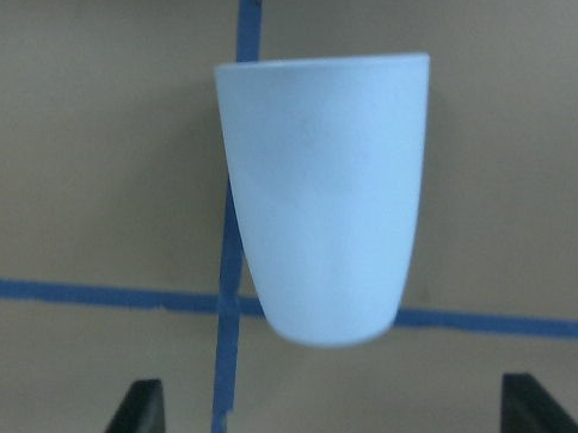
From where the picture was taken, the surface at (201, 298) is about 25.9 centimeters away.
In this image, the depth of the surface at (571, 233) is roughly 26.1 centimeters.
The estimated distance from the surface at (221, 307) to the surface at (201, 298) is 1.0 centimeters.
